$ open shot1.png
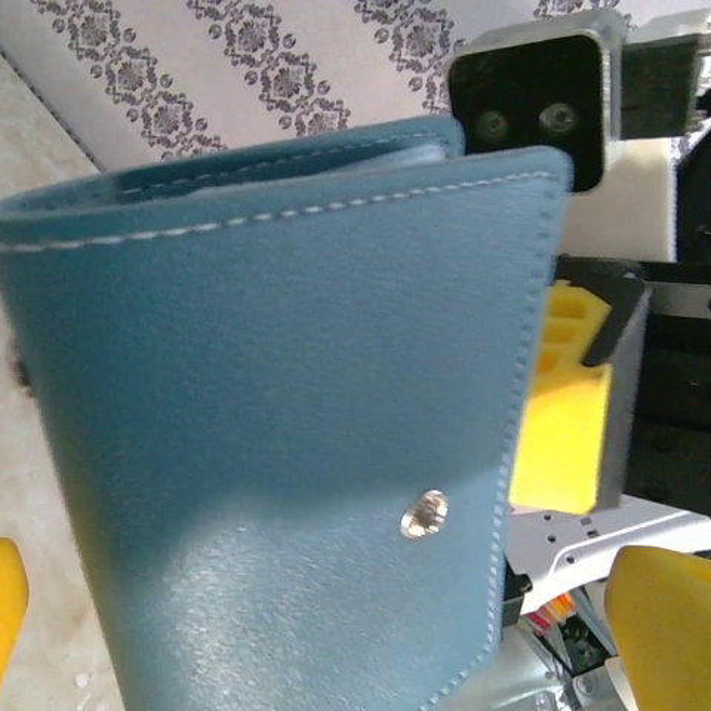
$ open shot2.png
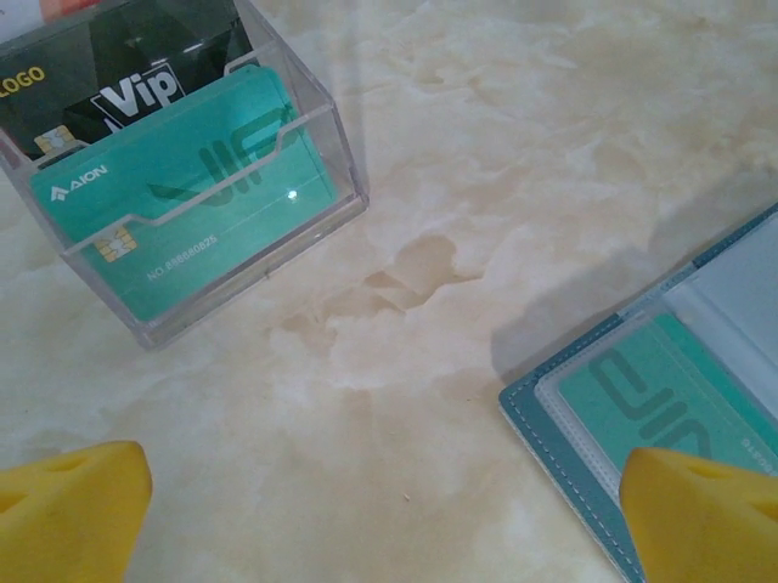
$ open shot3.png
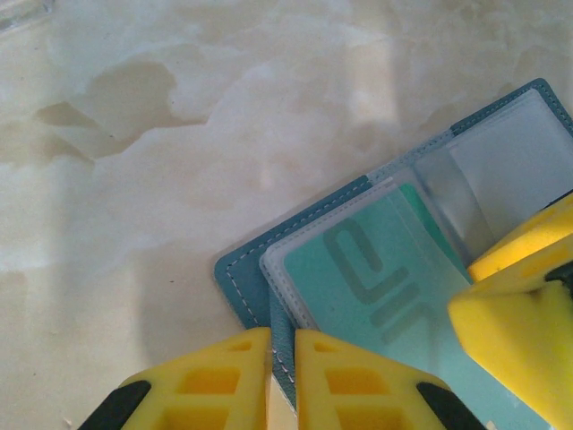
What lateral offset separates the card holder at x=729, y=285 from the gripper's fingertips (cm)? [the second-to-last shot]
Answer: Approximately 13 cm right.
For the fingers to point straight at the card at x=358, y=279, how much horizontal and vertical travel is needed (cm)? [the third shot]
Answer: You'd go 2 cm right and 1 cm up.
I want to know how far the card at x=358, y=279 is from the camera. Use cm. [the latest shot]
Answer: Around 10 cm.
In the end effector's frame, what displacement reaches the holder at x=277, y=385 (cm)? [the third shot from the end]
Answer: 0 cm left, 4 cm up and 2 cm back, relative to the hand.
